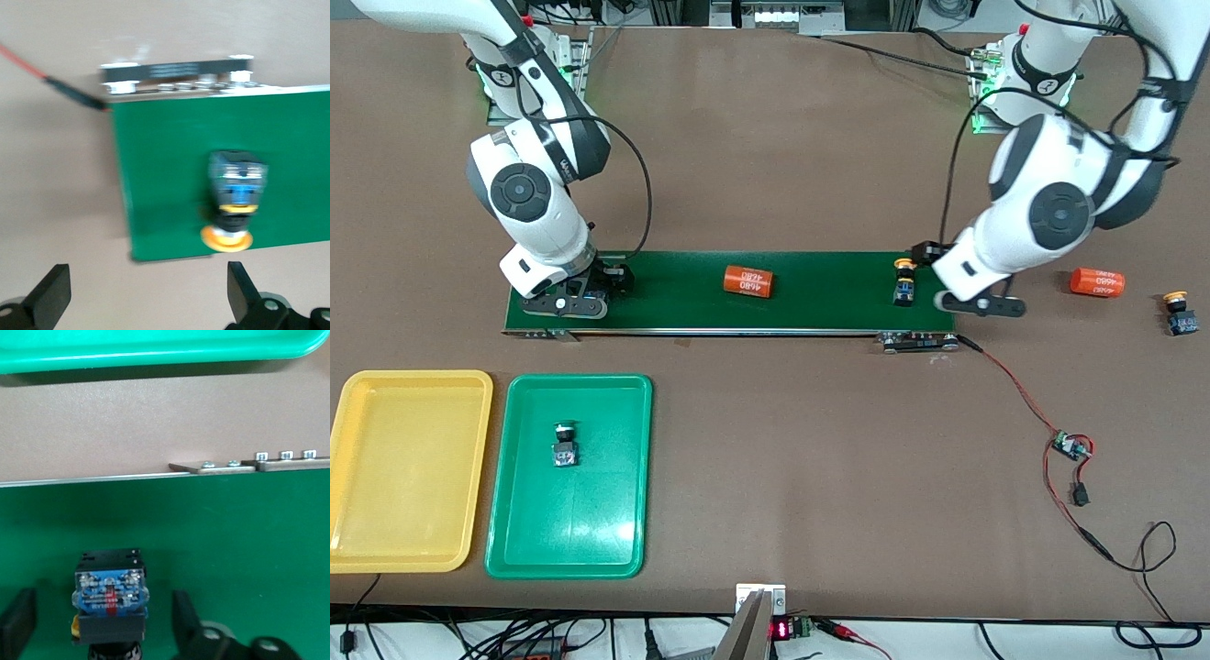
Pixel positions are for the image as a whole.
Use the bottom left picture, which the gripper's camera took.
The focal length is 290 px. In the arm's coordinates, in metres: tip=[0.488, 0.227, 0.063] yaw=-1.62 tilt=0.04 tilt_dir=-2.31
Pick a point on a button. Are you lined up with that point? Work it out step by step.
Button: at (108, 603)
Where the gripper would land: (106, 601)
Error right in the picture ≈ 0.002 m
Error up in the picture ≈ 0.019 m
Picture right, in the arm's axes = (cos(yaw), sin(yaw)) = (cos(-1.62), sin(-1.62)) = (-0.049, -0.999)
Picture up, in the arm's axes = (-sin(yaw), cos(yaw)) = (0.999, -0.049)
Move = error right × picture right + error up × picture up = 0.002 × (-0.049, -0.999) + 0.019 × (0.999, -0.049) = (0.019, -0.003) m
Target = tip + move = (0.488, 0.227) + (0.019, -0.003) = (0.507, 0.224) m
Length of the move = √(0.019² + (-0.003)²) = 0.019 m
Lined up (within 0.02 m)? 0.019 < 0.02, so yes
